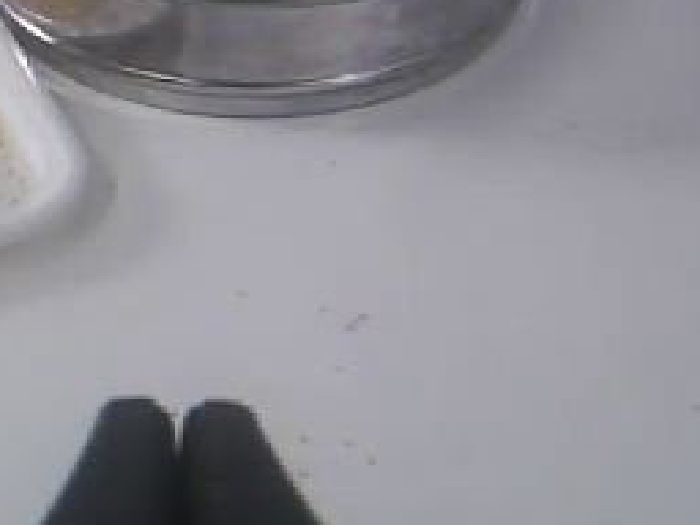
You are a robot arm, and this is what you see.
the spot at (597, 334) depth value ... 37.7 cm
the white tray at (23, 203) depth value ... 39.7 cm
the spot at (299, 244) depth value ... 39.3 cm
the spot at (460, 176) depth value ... 42.2 cm
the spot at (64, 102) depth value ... 43.6 cm
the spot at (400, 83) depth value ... 44.8 cm
